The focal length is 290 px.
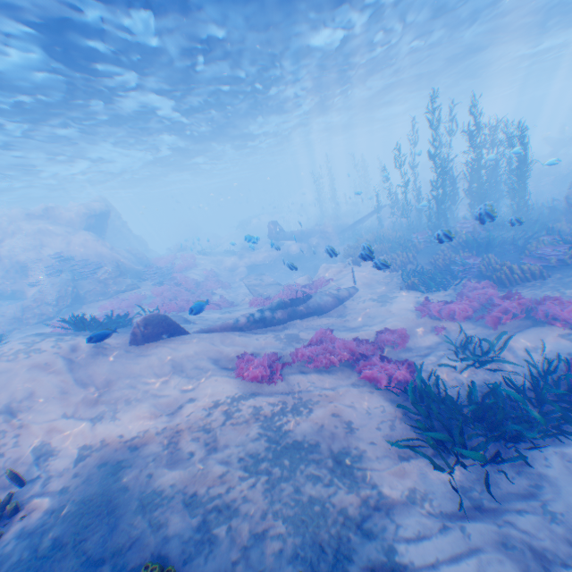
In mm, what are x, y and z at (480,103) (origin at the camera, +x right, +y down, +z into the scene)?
(35854, -33711, 52750)

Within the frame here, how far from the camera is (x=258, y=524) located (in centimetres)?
469

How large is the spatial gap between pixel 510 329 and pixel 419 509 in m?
6.26

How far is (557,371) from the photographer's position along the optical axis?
6707 millimetres

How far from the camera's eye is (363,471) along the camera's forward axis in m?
5.47

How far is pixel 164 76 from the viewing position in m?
15.2

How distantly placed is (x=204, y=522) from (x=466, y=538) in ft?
13.4

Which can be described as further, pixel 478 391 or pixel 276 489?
pixel 478 391

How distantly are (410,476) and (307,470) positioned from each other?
190cm

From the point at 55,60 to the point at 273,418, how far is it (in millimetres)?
16194

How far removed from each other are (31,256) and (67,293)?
17.8ft

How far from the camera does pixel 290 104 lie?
2522cm

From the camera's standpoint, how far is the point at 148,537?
461 cm

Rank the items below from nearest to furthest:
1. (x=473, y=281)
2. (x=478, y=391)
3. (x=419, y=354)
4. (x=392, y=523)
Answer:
(x=392, y=523) < (x=478, y=391) < (x=419, y=354) < (x=473, y=281)

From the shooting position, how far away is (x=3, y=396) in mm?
6934

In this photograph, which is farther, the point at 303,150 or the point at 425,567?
the point at 303,150

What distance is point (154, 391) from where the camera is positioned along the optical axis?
7.61 m

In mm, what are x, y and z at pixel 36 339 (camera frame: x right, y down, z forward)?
(-7718, 1643, 8836)

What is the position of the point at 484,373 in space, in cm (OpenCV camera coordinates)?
(513, 225, 738)

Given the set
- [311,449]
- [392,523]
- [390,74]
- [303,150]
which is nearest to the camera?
[392,523]

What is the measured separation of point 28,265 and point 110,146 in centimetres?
1175

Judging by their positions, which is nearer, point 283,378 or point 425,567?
point 425,567

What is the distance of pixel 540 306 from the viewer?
8.28m
